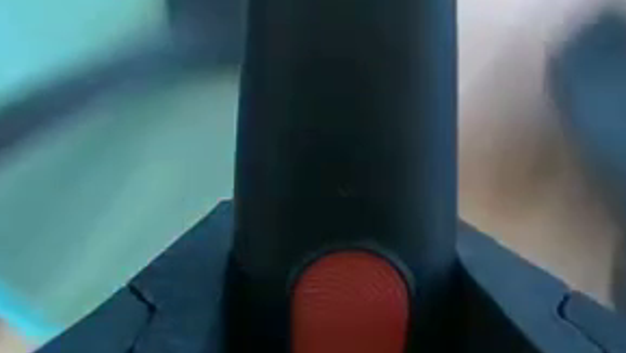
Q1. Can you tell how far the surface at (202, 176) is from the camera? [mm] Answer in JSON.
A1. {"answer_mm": 289}

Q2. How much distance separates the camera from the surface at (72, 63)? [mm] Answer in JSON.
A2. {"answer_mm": 293}

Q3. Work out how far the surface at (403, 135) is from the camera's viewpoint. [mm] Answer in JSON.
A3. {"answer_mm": 83}

